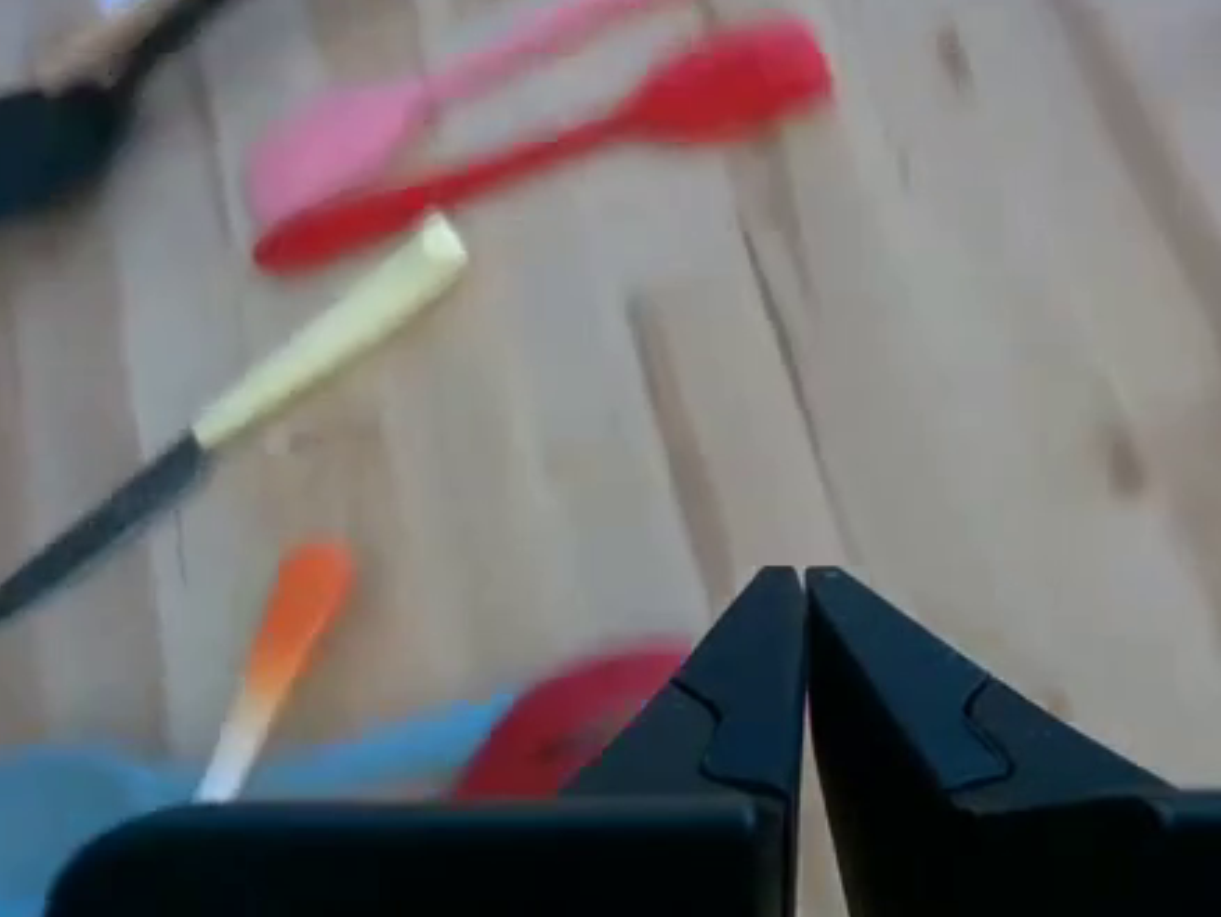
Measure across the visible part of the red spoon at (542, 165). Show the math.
True span ≈ 19.3 cm
Edges: (302, 269), (817, 47)
Apparent span = √((817 − 302)² + (269 − 47)²) = 561 px
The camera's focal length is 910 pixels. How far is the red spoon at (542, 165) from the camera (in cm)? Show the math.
Depth = focal length × true span / apparent span = 910 × 19.3 / 561 = 31.3 cm
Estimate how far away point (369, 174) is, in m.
0.321
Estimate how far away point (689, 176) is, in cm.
30.2
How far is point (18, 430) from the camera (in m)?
0.323
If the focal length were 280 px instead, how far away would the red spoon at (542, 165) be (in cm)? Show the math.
Depth = focal length × true span / apparent span = 280 × 19.3 / 561 = 9.6 cm
